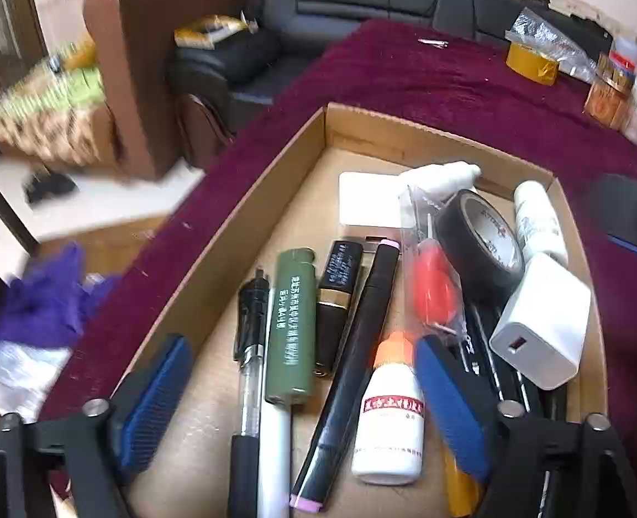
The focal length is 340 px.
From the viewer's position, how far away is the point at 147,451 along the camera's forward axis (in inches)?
2.68

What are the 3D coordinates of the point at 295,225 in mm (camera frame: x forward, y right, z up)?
(217, -15, 21)

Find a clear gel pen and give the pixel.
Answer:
(248, 394)

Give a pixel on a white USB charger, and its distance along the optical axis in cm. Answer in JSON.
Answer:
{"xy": [542, 323], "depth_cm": 12.6}

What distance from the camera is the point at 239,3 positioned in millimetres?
1304

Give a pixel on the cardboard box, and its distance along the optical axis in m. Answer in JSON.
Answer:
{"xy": [251, 218], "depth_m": 0.186}

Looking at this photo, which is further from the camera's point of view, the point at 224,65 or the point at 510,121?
the point at 224,65

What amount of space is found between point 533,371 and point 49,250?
2.502 feet

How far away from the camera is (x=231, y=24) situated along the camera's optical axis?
3.886 feet

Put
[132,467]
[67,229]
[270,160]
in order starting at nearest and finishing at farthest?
[132,467], [270,160], [67,229]

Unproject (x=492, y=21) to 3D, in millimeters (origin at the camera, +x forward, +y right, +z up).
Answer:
(1063, 777, 1017)

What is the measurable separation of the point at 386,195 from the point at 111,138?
1.387 m

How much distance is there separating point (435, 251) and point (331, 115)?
0.510ft

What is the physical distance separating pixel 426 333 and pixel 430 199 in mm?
88

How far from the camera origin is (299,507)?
0.106m

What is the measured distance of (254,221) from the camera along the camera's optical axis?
0.623 ft

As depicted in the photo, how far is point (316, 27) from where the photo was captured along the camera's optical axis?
1249mm

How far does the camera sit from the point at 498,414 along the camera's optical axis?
0.230 ft

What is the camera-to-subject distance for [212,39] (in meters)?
1.053

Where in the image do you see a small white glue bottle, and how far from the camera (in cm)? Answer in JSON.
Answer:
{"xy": [390, 411], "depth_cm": 11.9}

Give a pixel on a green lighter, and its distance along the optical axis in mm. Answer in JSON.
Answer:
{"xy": [289, 323], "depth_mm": 147}

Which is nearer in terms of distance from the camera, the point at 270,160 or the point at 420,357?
the point at 420,357
